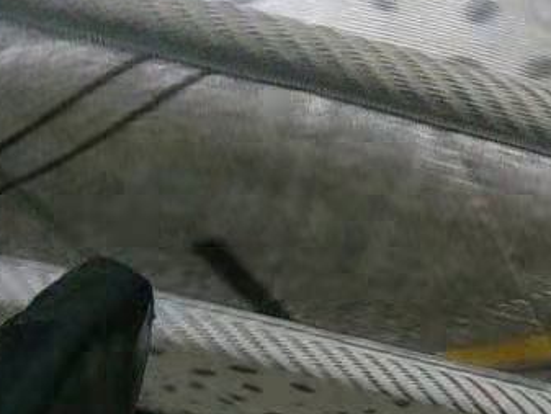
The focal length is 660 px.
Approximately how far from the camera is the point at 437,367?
0.517ft

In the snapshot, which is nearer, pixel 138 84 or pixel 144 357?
pixel 144 357

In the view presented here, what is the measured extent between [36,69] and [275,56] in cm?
4.4

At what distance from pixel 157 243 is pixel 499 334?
0.08 metres

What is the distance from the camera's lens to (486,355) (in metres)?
0.15

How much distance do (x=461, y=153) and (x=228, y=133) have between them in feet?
0.15

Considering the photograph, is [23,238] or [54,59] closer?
[54,59]

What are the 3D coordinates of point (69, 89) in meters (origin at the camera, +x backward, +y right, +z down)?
(-0.127, -0.038, -0.021)

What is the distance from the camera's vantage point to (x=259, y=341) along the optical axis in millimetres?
159

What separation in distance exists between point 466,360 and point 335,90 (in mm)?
74

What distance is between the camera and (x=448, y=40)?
137 millimetres

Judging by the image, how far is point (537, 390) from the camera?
158 millimetres

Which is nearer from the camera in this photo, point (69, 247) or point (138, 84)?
point (138, 84)

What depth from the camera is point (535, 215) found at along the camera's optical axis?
12.9 cm

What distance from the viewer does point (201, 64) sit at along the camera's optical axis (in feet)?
0.41

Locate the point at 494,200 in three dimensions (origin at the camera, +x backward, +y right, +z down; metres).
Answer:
(-0.129, 0.044, -0.001)

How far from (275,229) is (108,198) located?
0.114 feet

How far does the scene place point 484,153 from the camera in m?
0.13

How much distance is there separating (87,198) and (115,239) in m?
0.01

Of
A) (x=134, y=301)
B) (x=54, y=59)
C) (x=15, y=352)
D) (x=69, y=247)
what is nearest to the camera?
(x=15, y=352)

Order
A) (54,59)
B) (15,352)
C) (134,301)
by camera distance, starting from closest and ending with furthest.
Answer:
(15,352) → (134,301) → (54,59)

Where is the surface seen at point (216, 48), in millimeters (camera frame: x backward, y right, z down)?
(-127, -11, -29)

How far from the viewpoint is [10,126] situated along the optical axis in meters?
0.13
